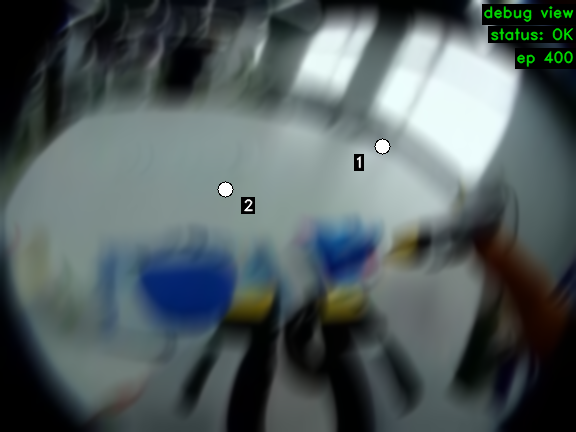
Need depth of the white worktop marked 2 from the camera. About 31.0cm from the camera.
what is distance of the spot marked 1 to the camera 126.8cm from the camera.
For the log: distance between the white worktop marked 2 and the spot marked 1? Approximately 130.5cm.
